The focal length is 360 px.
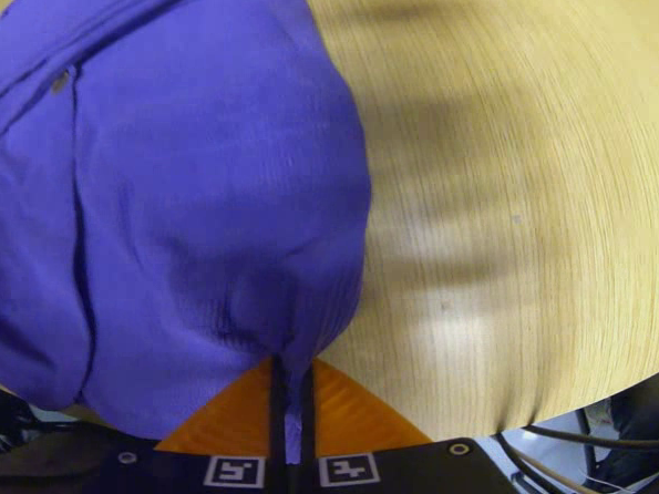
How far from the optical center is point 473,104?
153 millimetres

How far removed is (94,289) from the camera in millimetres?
184

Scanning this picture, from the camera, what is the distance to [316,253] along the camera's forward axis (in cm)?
16.3

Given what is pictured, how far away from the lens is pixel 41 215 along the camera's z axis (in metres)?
0.184

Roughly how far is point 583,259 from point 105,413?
0.986ft

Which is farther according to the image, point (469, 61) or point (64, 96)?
point (64, 96)

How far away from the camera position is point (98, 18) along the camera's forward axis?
0.162 m

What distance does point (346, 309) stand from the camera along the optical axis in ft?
0.539

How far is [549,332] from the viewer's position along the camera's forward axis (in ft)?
0.512

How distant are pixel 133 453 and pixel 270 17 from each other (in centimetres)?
23.0

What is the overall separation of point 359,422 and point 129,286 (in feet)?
0.495

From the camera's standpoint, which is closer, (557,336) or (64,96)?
(557,336)

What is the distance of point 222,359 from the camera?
0.537 ft

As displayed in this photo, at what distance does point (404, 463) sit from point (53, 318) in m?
0.231

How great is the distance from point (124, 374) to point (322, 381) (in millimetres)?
131

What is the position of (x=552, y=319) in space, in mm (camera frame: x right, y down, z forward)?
(116, 45, 155)

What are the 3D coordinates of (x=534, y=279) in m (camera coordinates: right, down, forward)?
(0.102, 0.021, 0.156)

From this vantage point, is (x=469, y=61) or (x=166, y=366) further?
(x=166, y=366)

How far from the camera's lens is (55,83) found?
178 mm

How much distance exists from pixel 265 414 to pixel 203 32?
223mm

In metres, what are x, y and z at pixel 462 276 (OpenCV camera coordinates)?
(0.063, 0.017, 0.161)
